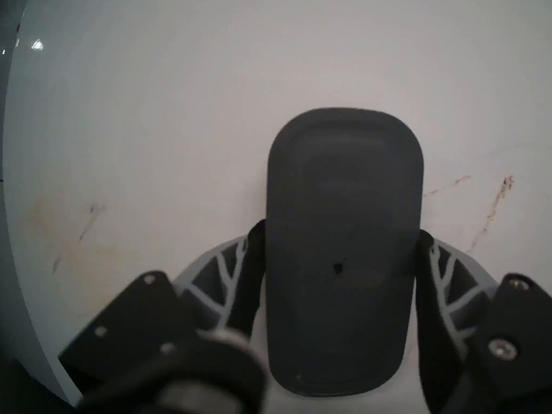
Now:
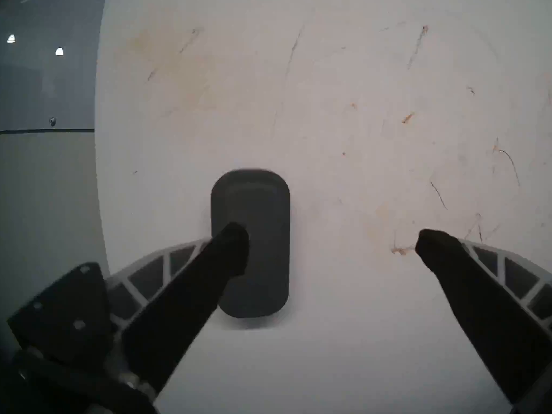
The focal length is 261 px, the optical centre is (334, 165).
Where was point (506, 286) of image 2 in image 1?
on the gripper
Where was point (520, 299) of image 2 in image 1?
on the gripper
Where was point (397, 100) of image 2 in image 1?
hidden
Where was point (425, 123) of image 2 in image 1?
hidden
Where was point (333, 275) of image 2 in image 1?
out of view
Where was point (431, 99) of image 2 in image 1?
hidden
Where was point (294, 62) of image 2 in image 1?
hidden
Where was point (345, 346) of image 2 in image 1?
out of view
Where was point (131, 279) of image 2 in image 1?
on the gripper
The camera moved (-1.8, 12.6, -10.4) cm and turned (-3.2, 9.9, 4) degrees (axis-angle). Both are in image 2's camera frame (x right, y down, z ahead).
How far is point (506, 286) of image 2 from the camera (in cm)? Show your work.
In image 1: it moves with the camera, so can't triangulate
Depth by eye ≈ 6.2 cm
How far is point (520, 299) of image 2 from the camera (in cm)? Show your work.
In image 1: it moves with the camera, so can't triangulate
Depth by eye ≈ 5.8 cm
